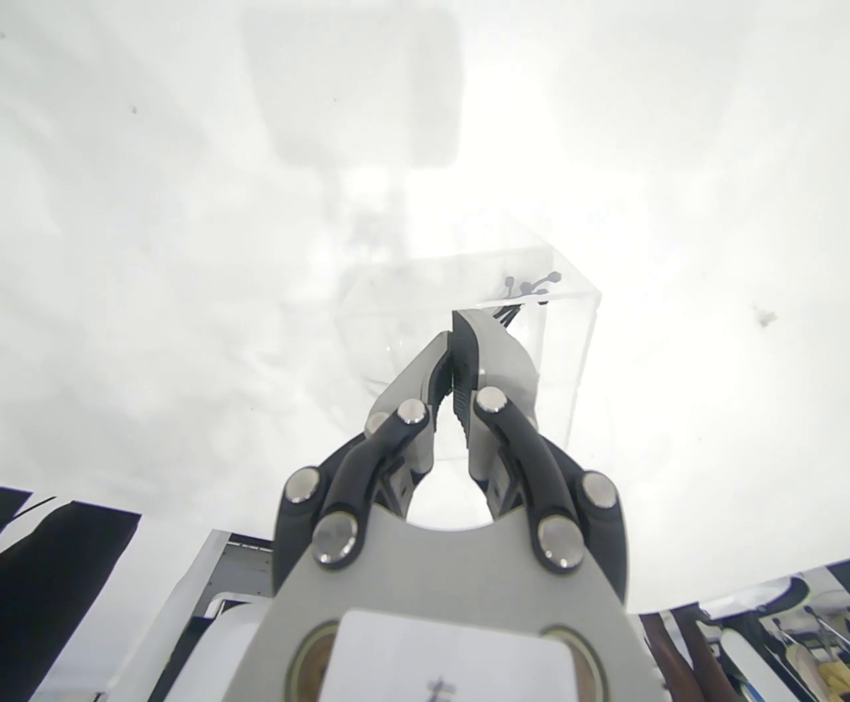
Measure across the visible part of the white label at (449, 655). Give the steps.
Physical size ≈ 3.5 cm
Edges: (331, 655), (571, 655)
Apparent size = 571 − 331 = 240 px
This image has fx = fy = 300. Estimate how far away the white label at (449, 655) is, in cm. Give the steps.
Depth = focal length × physical size / apparent size = 300 × 3.5 / 240 = 4.4 cm
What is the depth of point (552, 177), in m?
0.117
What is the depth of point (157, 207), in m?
0.117
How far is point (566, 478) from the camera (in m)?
0.072
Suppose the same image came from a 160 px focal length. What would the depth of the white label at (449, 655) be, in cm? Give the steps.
Depth = focal length × physical size / apparent size = 160 × 3.5 / 240 = 2.3 cm
